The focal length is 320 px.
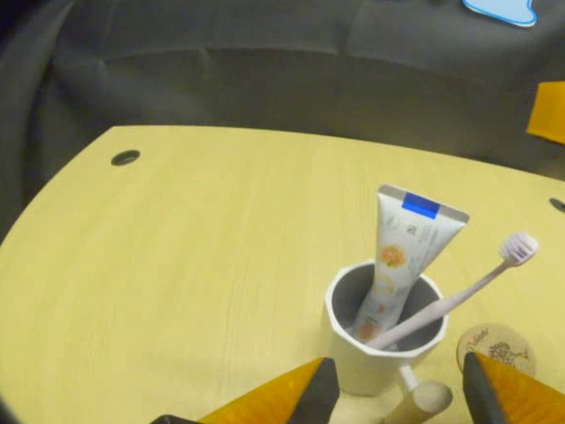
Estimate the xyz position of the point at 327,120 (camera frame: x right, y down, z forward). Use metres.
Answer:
(0.088, -0.230, 0.655)

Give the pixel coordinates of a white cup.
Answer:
(378,342)

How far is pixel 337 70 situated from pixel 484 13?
1.134 feet

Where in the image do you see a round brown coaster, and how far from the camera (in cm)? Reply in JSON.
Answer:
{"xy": [498, 349], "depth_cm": 24.9}

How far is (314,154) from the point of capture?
0.601m

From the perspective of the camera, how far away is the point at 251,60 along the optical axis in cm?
61.1

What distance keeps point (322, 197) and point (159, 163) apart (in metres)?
0.343

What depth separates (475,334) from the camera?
0.270m

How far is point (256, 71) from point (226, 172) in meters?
0.278

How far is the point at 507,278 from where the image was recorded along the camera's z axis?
1.103ft

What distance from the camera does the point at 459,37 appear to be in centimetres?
46.9

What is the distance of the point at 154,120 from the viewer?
0.744 meters

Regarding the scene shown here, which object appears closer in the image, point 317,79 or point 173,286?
point 173,286

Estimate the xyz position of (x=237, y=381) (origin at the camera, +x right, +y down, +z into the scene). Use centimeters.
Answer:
(-5.7, 16.8, 24.6)

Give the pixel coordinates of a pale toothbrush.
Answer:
[463, 294]

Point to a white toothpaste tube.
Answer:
[401,258]

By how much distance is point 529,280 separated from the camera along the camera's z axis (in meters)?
0.328

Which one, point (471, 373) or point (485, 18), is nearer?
point (471, 373)

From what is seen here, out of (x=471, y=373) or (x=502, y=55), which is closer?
(x=471, y=373)

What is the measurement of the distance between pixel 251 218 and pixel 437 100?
0.477m

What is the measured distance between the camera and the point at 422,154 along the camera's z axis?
628 mm
